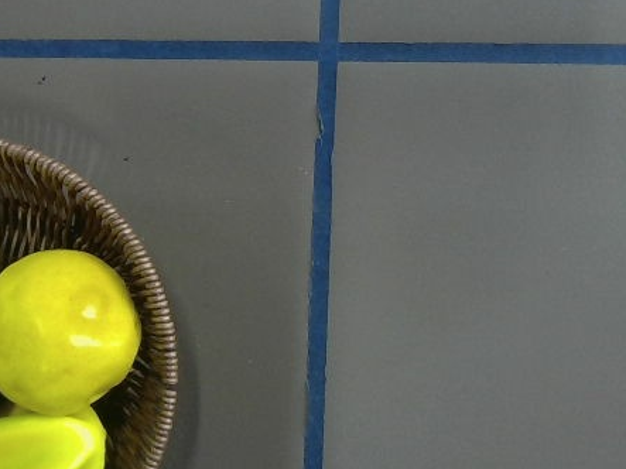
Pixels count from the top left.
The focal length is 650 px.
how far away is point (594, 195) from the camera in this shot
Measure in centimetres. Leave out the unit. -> 33
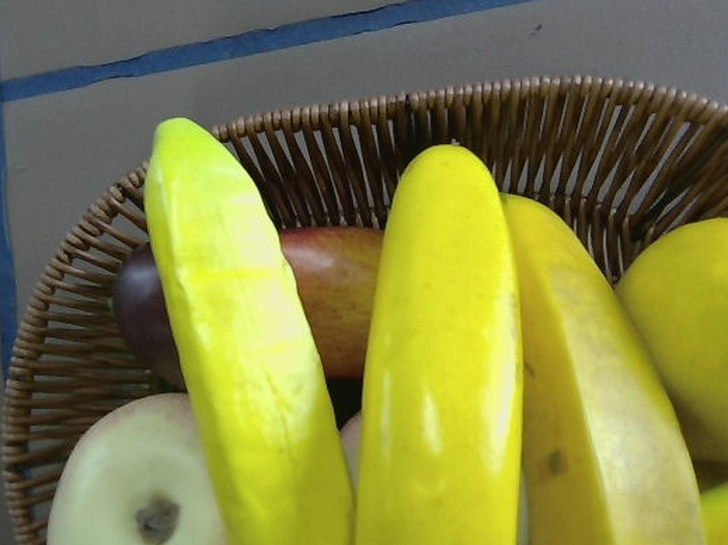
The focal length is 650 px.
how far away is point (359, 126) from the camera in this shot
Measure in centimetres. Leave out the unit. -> 23
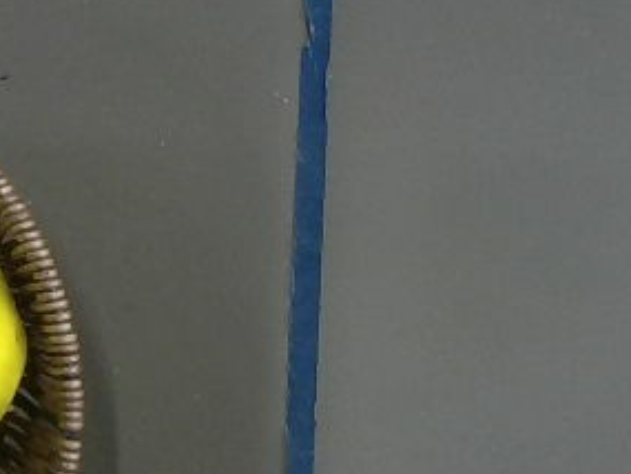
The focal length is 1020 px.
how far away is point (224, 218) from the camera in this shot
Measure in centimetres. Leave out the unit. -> 35
